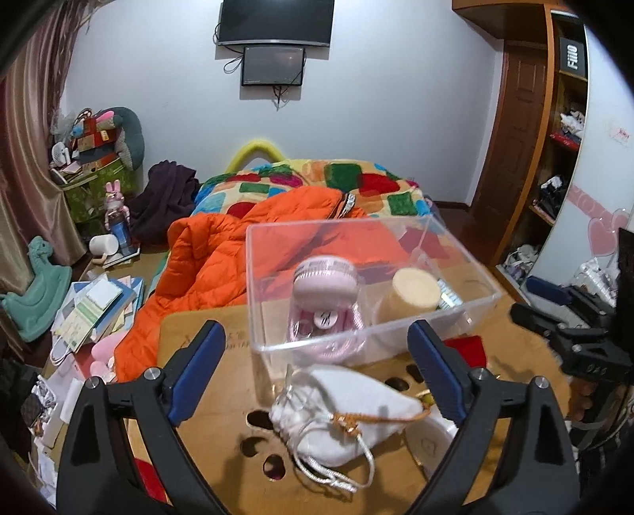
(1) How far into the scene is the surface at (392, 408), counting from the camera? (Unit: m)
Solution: 0.137m
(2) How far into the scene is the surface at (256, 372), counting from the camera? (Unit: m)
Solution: 0.208m
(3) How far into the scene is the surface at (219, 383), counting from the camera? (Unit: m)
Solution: 0.193m
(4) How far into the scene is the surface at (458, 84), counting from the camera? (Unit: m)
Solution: 1.458m
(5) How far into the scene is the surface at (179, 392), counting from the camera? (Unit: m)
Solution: 0.061m
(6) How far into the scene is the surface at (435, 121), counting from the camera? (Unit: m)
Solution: 1.668m
